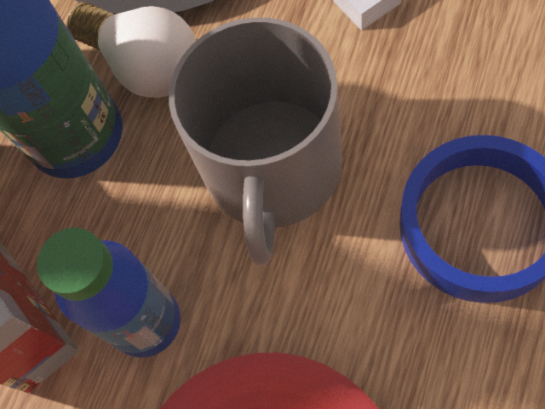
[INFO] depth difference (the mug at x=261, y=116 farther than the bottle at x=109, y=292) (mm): 132
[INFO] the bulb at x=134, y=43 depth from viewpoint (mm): 440
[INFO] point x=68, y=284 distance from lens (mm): 319
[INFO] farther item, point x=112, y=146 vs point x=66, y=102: point x=112, y=146
